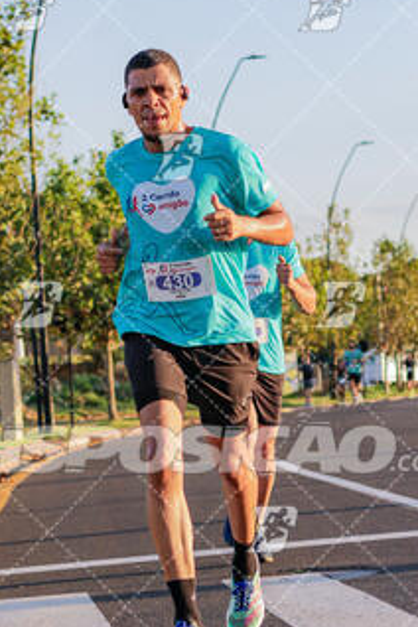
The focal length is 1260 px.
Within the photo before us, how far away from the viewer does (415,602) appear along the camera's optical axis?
5784mm

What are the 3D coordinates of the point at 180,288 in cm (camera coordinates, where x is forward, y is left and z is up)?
(473, 11, 9)

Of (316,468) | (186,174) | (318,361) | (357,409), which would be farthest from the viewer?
(318,361)

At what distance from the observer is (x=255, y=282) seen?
278 inches

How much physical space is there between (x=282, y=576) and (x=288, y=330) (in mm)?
40367

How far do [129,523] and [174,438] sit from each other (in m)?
5.18

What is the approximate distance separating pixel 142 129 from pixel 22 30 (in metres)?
13.2

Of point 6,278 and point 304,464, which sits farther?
point 6,278

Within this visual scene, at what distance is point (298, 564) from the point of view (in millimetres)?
7071

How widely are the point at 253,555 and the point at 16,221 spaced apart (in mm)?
17589

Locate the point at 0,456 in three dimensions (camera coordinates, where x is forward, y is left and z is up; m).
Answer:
(17.66, 2.93, -2.02)

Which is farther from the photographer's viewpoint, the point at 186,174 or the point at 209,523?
the point at 209,523

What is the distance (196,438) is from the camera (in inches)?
831

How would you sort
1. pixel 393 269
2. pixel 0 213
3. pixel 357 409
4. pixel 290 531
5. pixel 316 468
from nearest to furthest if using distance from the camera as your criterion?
pixel 290 531, pixel 316 468, pixel 0 213, pixel 357 409, pixel 393 269

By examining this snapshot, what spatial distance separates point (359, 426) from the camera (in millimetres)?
23444

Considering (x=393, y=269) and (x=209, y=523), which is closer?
(x=209, y=523)

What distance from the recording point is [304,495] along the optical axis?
1093cm

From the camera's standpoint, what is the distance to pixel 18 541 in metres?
8.85

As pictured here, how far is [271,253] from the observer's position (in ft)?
23.3

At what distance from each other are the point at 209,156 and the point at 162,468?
3.89ft

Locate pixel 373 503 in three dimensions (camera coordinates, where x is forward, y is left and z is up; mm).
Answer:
(9895, -1291, -1493)

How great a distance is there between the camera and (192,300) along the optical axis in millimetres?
4749

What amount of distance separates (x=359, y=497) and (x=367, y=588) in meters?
4.25
